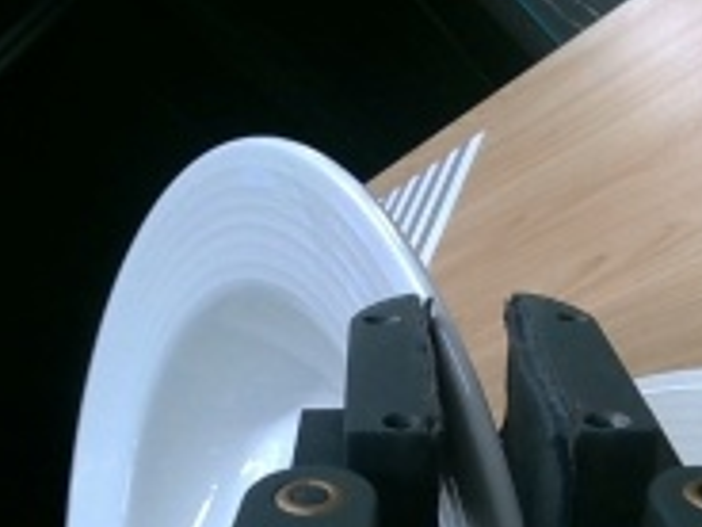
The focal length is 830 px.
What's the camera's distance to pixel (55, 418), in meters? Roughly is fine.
The camera is 1.35 meters from pixel (55, 418).

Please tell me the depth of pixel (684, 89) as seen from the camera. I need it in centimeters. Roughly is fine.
Roughly 39 centimeters.

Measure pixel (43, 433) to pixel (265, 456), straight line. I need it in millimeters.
About 1240 millimeters apart.

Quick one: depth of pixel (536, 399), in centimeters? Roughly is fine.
Its depth is about 8 centimeters.

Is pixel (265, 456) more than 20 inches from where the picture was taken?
no

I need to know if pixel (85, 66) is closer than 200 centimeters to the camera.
yes

